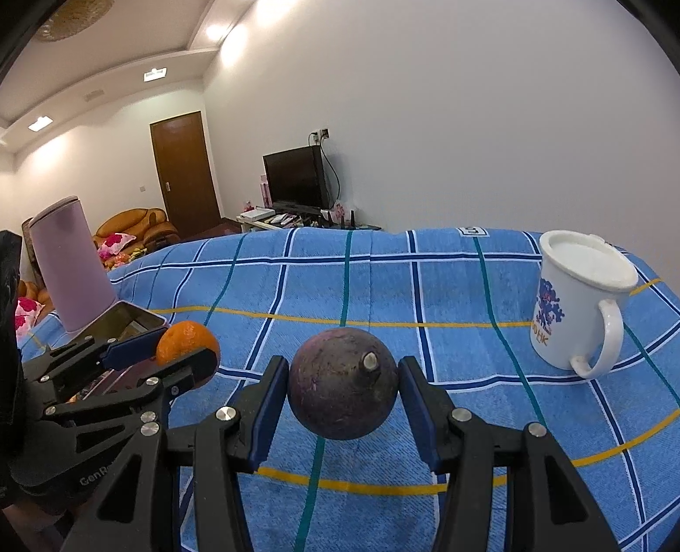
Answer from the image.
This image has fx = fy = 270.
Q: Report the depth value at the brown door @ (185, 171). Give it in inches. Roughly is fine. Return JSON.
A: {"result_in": 139}
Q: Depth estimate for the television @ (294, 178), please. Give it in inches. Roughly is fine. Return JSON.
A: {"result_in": 74}
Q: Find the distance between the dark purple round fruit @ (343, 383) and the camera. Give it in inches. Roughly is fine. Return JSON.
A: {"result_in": 4}
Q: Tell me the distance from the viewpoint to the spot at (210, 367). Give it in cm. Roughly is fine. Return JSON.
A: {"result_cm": 14}
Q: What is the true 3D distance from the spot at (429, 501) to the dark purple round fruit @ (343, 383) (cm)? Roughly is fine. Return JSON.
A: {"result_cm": 10}
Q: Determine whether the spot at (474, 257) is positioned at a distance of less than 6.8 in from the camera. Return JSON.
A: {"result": false}
